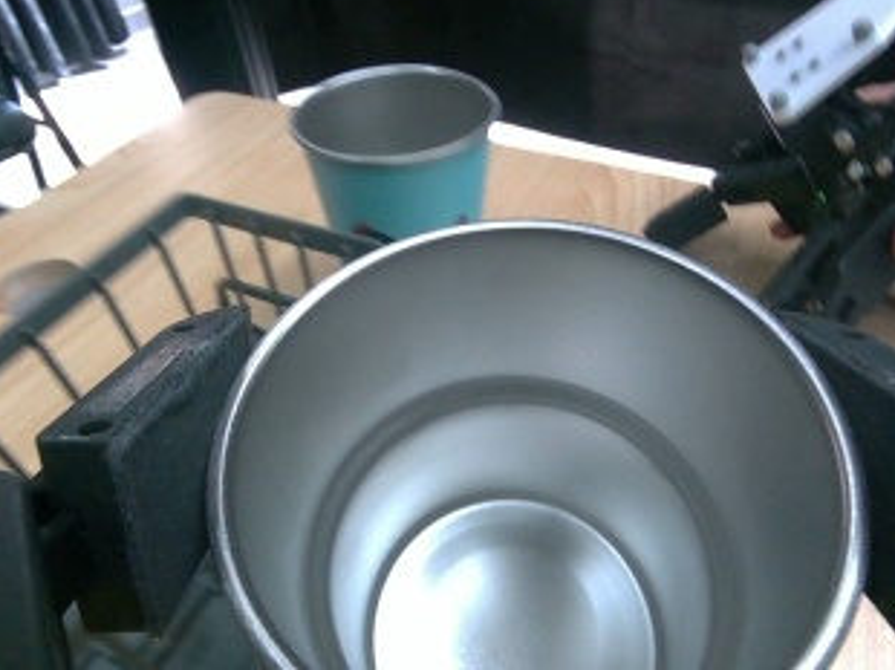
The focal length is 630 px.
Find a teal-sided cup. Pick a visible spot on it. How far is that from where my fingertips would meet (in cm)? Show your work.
Where the fingertips would meet: pixel (501, 365), depth ≈ 11.4 cm
Teal-sided cup: pixel (391, 128), depth ≈ 29.2 cm
Ahead = object depth - fingertip depth = 29.2 - 11.4 = 17.8 cm
Right of the fingertips ≈ -3.6 cm
Down from the fingertips ≈ -9.8 cm
Total distance = √(ahead² + right² + down²) = √(17.8² + (-3.6)² + (-9.8)²) = 20.6 cm
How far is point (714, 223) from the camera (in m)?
0.334
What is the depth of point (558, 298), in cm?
9.8
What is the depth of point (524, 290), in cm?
9.8
